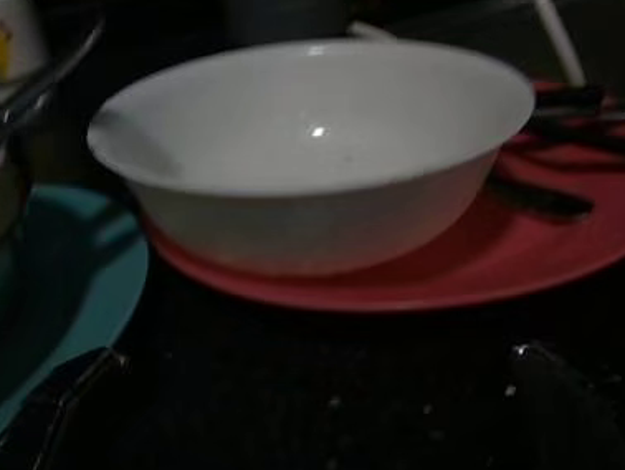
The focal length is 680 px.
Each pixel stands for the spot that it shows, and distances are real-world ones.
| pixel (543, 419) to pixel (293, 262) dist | 123 mm. |
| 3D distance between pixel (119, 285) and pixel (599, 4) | 653 mm. |
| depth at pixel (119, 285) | 236 mm. |
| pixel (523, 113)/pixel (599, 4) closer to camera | Pixel (523, 113). |
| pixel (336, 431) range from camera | 182 mm. |
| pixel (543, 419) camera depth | 97 mm. |
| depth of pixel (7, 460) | 73 mm. |
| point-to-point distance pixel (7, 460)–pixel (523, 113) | 209 mm. |
